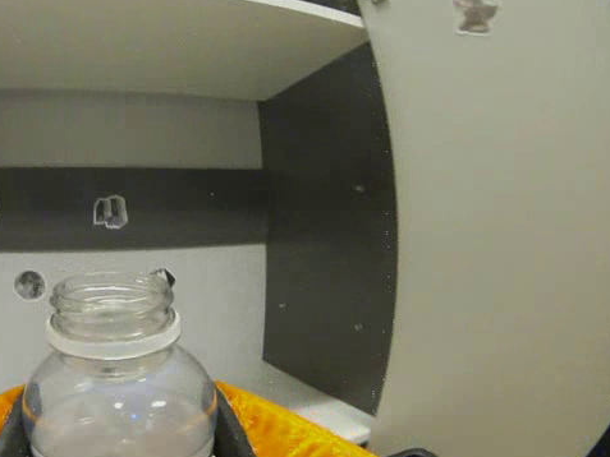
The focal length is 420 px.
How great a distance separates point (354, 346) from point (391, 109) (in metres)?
0.258

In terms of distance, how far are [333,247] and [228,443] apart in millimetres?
343

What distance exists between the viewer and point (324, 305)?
0.457 metres

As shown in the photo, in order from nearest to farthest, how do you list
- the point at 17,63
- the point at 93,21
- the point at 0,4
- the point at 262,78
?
the point at 0,4, the point at 93,21, the point at 17,63, the point at 262,78

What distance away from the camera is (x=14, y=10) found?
214 mm

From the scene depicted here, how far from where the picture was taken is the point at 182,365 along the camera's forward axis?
0.369 ft

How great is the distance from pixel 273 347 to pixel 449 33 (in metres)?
0.469

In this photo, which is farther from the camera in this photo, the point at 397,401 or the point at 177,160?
the point at 177,160

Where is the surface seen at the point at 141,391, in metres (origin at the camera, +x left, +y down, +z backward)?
(0.040, 0.051, -0.097)

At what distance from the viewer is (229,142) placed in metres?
0.534

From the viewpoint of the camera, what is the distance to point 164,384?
102 mm

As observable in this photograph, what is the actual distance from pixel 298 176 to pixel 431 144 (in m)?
0.207

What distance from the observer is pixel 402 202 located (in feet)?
1.172

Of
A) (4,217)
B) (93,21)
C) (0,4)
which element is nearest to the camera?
(0,4)

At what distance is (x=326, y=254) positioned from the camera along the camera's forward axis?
0.454 m

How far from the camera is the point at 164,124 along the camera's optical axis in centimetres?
47.9

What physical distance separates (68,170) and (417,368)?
17.28 inches

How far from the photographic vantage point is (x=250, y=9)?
301 millimetres

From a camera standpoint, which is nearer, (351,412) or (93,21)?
(93,21)

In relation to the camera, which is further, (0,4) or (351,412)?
(351,412)

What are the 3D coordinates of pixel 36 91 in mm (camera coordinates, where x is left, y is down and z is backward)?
(306, -192, -381)

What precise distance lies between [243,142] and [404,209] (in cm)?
28.3

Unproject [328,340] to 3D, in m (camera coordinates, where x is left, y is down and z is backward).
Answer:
(-0.034, 0.139, -0.449)
